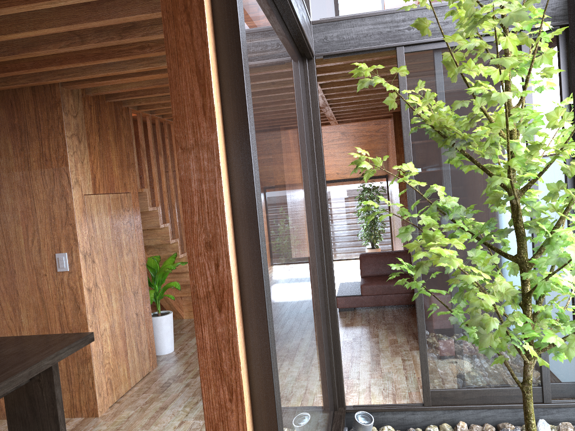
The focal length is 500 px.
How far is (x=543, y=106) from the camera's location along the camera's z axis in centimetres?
301

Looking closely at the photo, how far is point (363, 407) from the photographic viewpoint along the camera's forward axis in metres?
3.25

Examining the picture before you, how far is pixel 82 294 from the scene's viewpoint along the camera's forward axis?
3433 millimetres

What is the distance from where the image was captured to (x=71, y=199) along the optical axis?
3.39 metres

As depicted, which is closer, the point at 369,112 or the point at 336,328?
the point at 336,328

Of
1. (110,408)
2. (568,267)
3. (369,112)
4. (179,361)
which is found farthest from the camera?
(369,112)

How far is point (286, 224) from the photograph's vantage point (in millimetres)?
1980

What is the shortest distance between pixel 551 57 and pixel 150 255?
4.22 meters

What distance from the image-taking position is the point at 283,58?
228 centimetres

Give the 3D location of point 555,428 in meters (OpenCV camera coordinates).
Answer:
(1.57, 1.27, 3.00)

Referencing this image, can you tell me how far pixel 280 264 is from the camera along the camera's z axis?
5.83 ft

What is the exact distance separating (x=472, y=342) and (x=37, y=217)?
2.90 m

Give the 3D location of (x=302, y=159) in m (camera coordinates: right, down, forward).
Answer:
(0.04, -0.32, 2.65)

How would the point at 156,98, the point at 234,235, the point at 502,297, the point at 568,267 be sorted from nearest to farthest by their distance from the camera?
the point at 234,235 < the point at 502,297 < the point at 568,267 < the point at 156,98

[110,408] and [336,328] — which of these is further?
[110,408]

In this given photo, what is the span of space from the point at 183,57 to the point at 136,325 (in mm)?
3446

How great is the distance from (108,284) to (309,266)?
1.91 m

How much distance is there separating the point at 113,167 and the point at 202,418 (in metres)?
2.04

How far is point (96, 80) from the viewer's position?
3323 mm

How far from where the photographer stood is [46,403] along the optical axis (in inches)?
115

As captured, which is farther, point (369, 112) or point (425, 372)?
point (369, 112)

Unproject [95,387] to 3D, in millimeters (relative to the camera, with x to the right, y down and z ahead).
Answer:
(-1394, 1180, 3473)

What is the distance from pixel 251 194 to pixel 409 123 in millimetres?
2141
